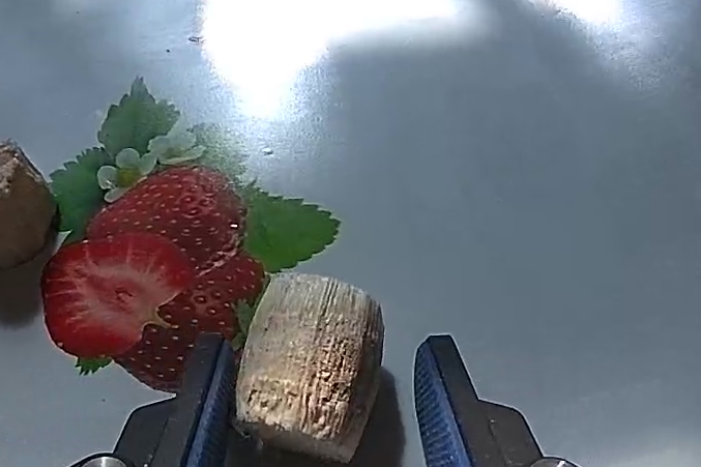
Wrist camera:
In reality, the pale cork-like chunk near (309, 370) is 2.4 centimeters wide.
